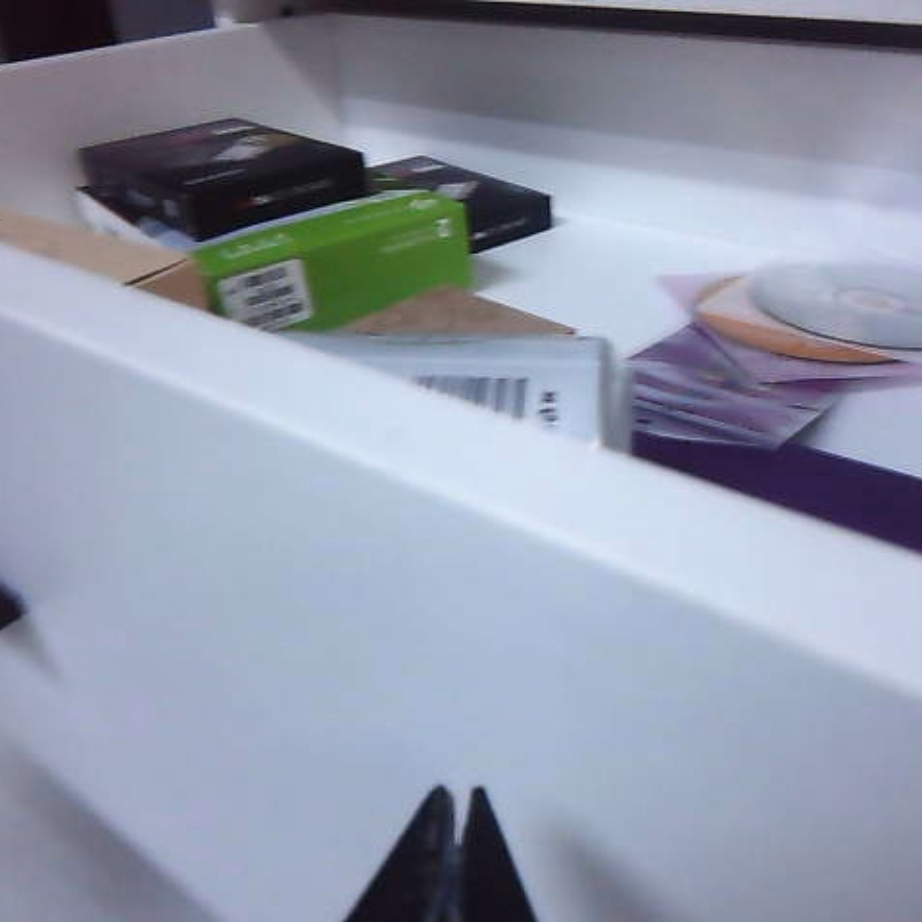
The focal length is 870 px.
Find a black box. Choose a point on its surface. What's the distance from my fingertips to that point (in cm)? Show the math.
Where the fingertips would meet: at (453, 798), depth ≈ 9.6 cm
Black box: at (219, 173), depth ≈ 43.3 cm
Ahead = object depth − fingertip depth = 43.3 − 9.6 = 33.7 cm
Right of the fingertips ≈ -14.7 cm
Down from the fingertips ≈ -17.8 cm
Straight-line distance = √(ahead² + right² + down²) = √(33.7² + (-14.7)² + (-17.8)²) = 40.8 cm
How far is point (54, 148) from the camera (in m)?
0.504
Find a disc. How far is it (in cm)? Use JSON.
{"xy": [871, 306], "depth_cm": 43.8}
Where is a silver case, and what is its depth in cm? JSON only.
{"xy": [496, 375], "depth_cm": 21.9}
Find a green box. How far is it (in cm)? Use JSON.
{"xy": [337, 256], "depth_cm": 42.3}
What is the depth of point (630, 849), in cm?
10.6
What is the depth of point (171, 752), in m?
0.190
